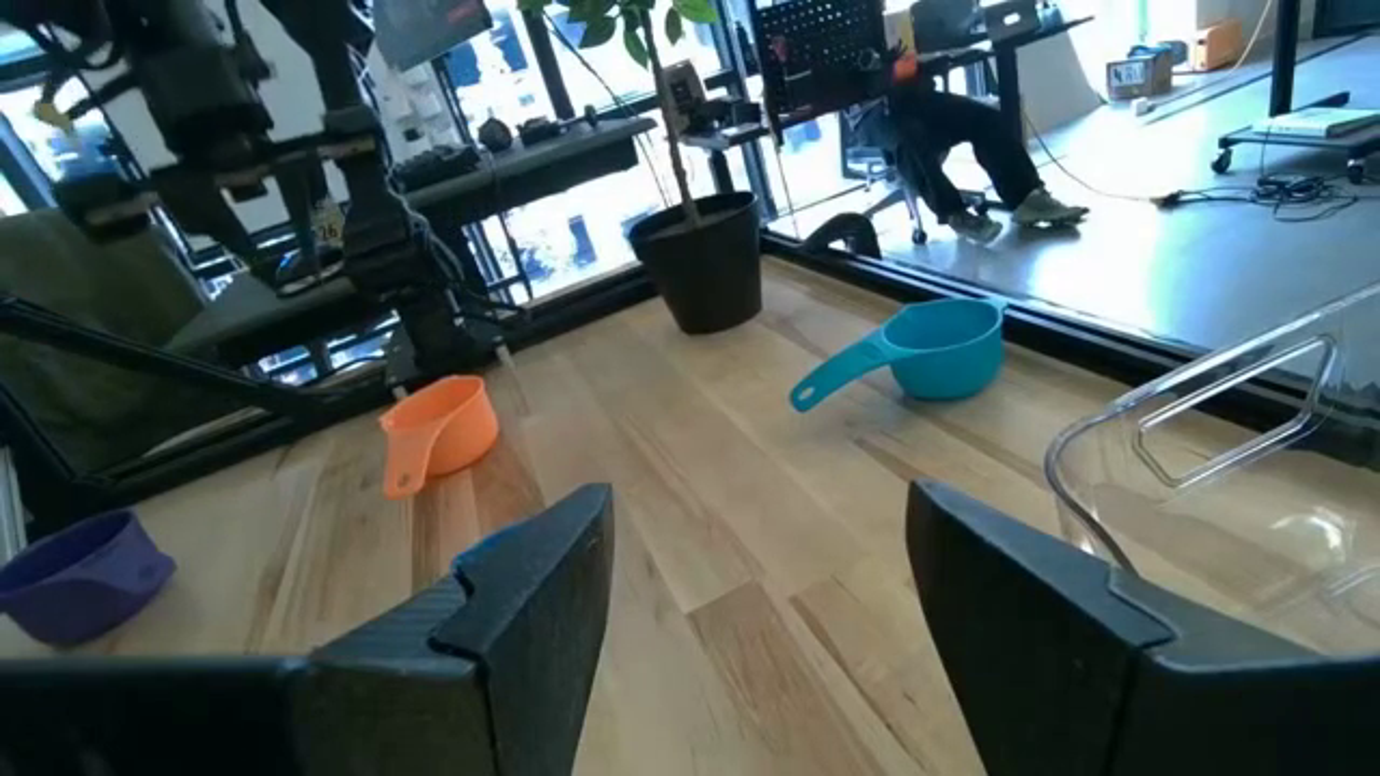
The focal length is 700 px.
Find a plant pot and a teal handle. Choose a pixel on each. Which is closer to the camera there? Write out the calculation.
Plant pot: pixel (701, 261), depth ≈ 59.4 cm
Teal handle: pixel (870, 354), depth ≈ 41.8 cm
Comparison: 41.8 < 59.4
Answer: teal handle
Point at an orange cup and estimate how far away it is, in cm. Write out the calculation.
Position in the image: (438, 423)
Opposite edges: (389, 456), (490, 403)
Size in pixels = √((490 − 389)² + (456 − 403)²) = 114 px
Physical size ≈ 8.1 cm
Distance = focal length × physical size ÷ size in pixels = 700 × 8.1 ÷ 114 = 49.7 cm
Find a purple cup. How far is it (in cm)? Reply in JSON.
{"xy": [83, 578], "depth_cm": 44.0}
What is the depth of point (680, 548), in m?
0.373
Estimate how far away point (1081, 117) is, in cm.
348.8
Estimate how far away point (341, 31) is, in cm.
65.6
